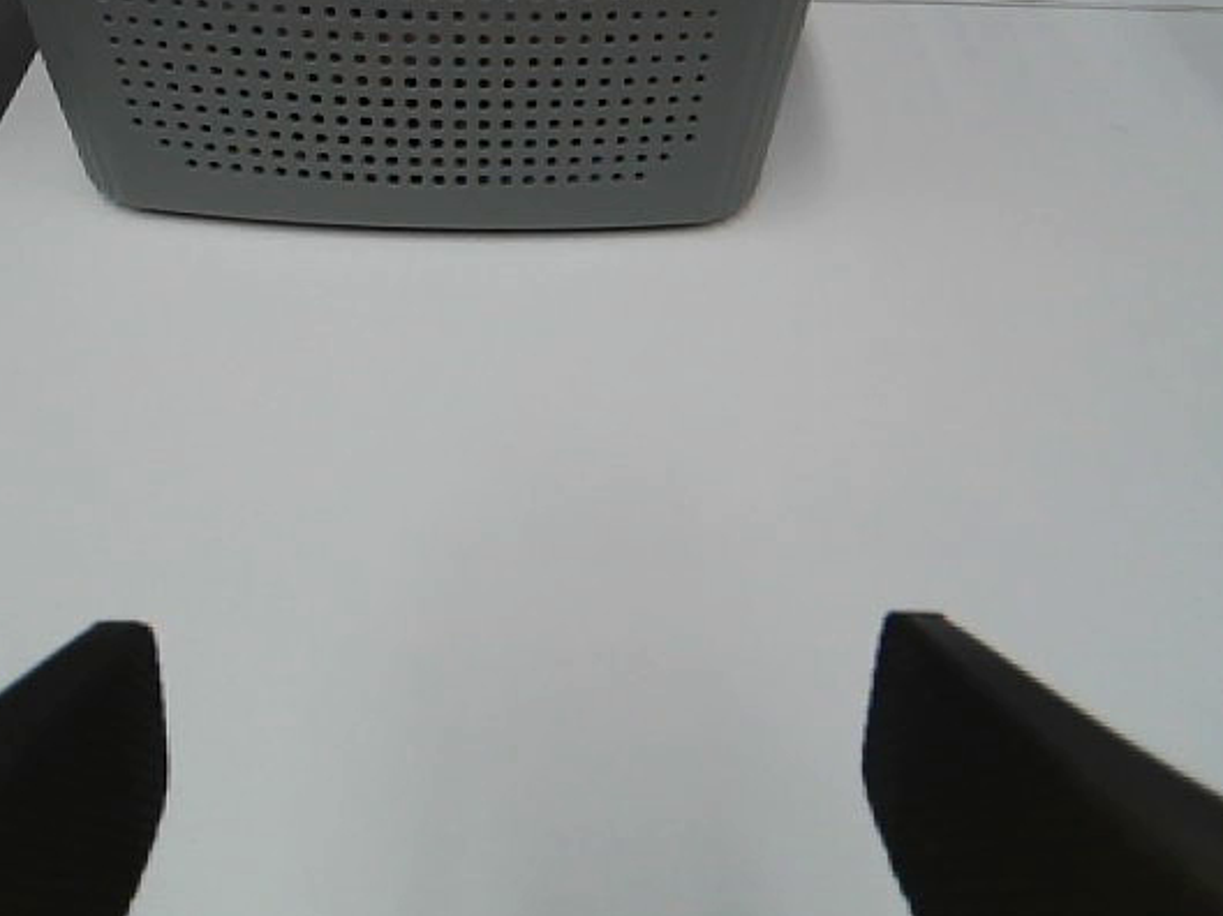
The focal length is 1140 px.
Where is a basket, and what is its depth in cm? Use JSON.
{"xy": [426, 102], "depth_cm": 48.3}
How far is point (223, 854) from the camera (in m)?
0.352
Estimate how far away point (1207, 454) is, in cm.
47.1
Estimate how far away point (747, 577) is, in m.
0.424
